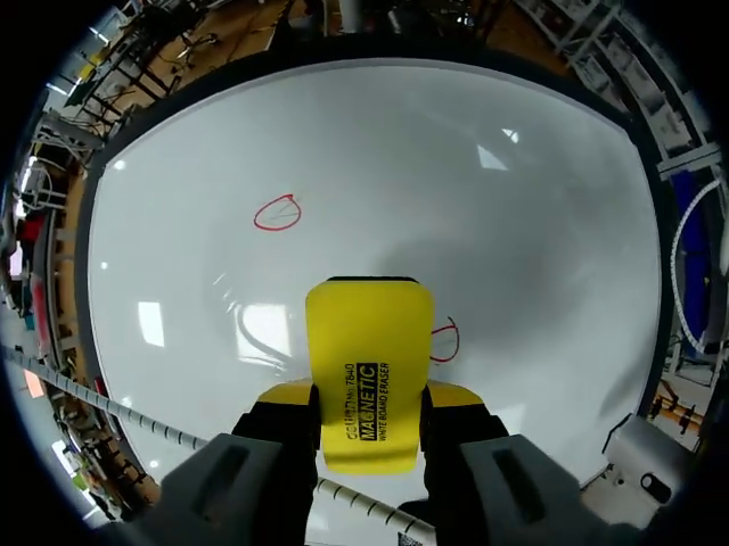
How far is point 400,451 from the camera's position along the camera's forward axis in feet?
0.283

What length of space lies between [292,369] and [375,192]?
14.1cm

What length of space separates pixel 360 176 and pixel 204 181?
142 mm

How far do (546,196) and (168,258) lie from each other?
0.343 metres

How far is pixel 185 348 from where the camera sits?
6.49 inches

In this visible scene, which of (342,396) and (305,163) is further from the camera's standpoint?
(305,163)

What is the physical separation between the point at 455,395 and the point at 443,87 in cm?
23.2

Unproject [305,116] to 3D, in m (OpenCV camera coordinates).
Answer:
(-0.054, -0.135, 0.161)

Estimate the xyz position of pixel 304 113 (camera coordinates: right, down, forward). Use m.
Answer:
(-0.055, -0.139, 0.161)

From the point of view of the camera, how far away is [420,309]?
3.29 inches

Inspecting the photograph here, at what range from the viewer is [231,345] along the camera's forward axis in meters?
0.163

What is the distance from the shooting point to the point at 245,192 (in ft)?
0.533

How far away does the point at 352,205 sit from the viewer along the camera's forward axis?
0.526ft

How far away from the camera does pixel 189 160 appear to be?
16.4cm

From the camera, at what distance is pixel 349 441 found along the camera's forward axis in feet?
0.284

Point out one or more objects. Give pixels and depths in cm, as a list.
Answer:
- yellow eraser (367, 377): 8.4 cm

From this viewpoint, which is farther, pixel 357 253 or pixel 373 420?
pixel 357 253
